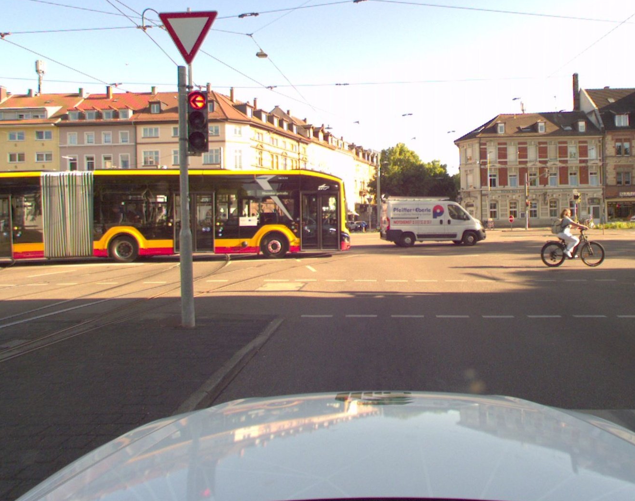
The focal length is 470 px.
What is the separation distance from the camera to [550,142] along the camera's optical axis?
53.7 meters

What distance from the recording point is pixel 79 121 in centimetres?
6099

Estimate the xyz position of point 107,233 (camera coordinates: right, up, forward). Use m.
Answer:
(-7.08, 0.64, 16.90)

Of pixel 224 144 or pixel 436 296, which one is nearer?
pixel 436 296

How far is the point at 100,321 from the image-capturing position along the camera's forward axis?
720 cm

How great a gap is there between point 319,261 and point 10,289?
26.4 ft

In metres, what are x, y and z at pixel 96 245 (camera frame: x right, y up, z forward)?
(-7.62, 0.23, 17.32)

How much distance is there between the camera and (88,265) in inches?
661

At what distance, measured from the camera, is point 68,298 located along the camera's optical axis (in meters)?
9.60

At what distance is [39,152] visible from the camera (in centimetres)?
6207

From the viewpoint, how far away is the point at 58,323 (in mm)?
7077

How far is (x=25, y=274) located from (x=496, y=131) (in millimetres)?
53241

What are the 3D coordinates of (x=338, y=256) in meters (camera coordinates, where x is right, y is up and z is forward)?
(0.85, -0.21, 16.90)

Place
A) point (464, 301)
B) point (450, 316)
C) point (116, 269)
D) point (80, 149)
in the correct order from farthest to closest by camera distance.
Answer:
point (80, 149)
point (116, 269)
point (464, 301)
point (450, 316)

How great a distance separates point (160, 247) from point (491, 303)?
12.6 m

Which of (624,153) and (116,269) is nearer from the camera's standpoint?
(116,269)

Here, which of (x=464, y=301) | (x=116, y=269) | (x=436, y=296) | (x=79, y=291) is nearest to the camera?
(x=464, y=301)

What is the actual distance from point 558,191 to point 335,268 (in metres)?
50.5

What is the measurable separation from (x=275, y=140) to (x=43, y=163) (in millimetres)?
29046

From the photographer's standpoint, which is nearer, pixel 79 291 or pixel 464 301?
pixel 464 301

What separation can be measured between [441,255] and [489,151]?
4320 centimetres

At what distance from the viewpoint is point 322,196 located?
16956 millimetres

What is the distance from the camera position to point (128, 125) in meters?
60.3
